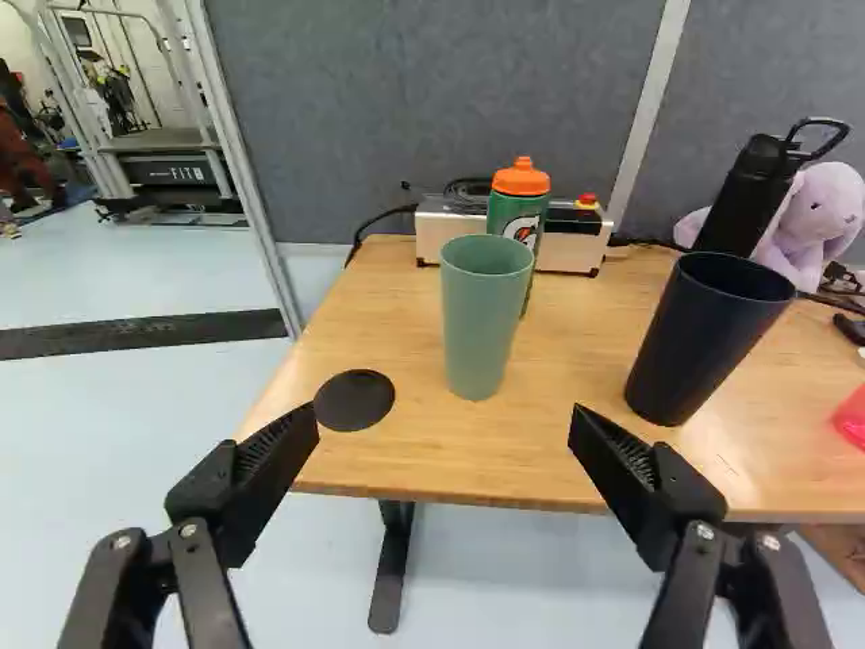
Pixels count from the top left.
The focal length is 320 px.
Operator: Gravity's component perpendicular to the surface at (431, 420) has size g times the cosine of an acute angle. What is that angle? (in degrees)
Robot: 0
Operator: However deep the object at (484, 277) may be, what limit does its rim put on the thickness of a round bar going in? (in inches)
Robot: 3.5
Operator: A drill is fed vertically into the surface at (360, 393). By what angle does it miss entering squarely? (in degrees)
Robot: 1
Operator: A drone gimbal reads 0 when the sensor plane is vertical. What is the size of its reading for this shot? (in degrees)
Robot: 37
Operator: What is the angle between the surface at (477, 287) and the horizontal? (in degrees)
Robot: 86
